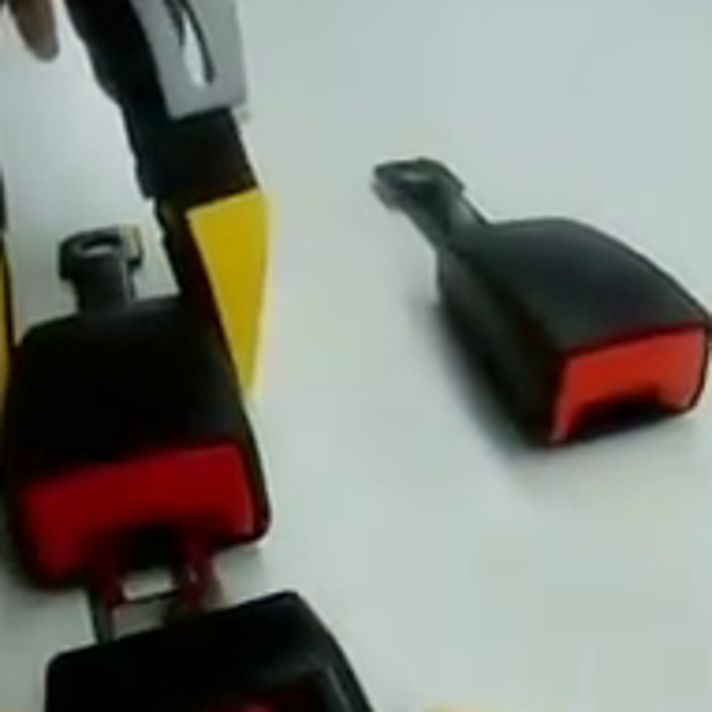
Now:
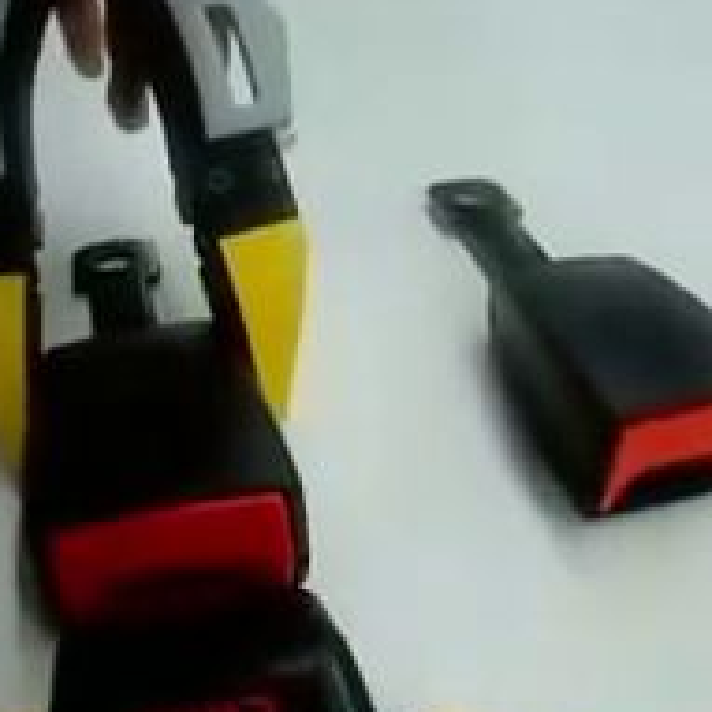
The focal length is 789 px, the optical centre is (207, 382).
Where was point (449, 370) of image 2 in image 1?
[401, 330]
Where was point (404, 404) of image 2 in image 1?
[359, 362]
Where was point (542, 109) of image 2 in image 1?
[480, 94]
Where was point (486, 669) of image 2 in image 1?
[454, 591]
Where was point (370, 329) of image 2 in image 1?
[324, 297]
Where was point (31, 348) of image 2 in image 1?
[8, 325]
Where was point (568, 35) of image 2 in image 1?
[504, 25]
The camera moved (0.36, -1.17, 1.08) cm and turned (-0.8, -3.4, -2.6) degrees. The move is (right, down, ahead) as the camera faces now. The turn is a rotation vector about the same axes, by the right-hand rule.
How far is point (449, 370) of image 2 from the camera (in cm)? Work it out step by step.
In image 1: (401, 330)
Lens distortion: too large to triangulate
Depth ≈ 19.9 cm
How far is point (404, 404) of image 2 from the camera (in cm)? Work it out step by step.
In image 1: (359, 362)
Lens distortion: small
Without the rotation = (359, 362) rotated by (0.8, 3.4, 2.6) degrees = (409, 359)
Shift in y = 359 - 404 = -45 px
Pixels from centre = 359 - 382 = -23 px
Depth = (focal length * move down - pixels from centre * move ahead) / shift = (789 * (-1.17) - (-23) * 1.08) / (-45) = (-923.13 - (-24.84)) / (-45) = -898.29 / (-45) = 20.0 cm
